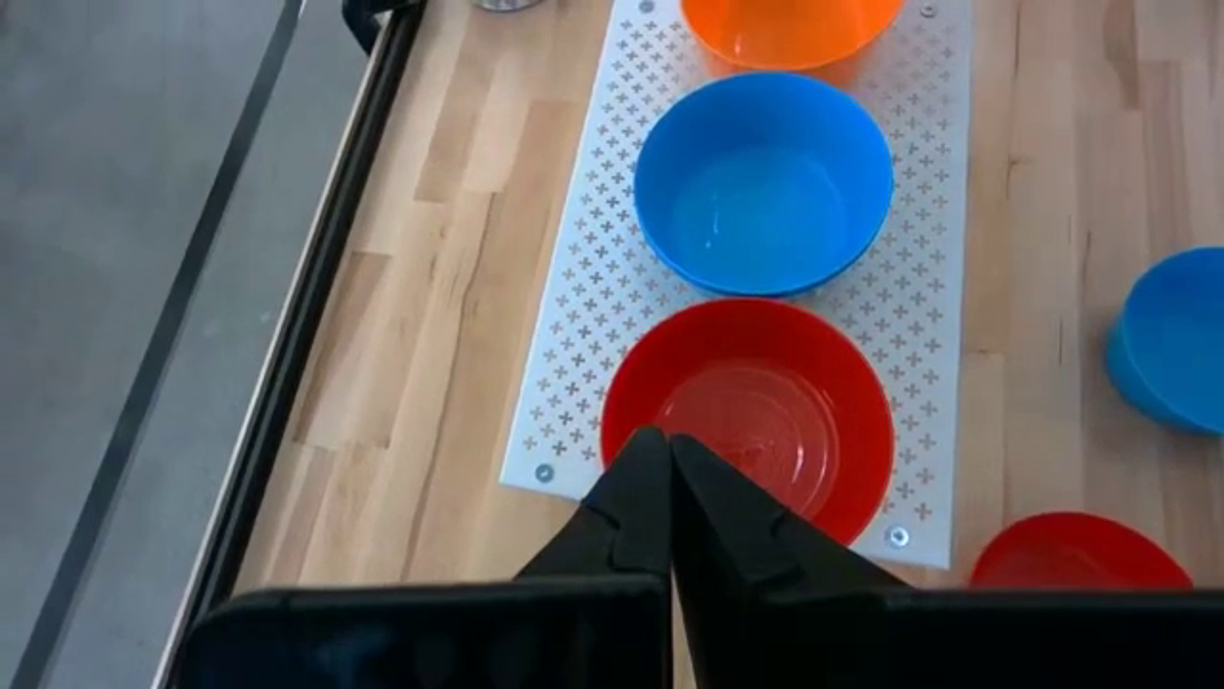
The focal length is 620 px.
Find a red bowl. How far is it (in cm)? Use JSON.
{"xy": [746, 376], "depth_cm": 29.2}
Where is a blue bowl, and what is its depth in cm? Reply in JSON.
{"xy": [762, 178], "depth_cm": 33.3}
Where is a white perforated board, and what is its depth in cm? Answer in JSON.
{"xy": [614, 289], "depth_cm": 34.2}
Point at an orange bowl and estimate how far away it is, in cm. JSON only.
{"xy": [806, 37], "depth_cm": 35.3}
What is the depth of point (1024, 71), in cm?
48.1
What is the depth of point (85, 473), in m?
1.531
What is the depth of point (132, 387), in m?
1.585
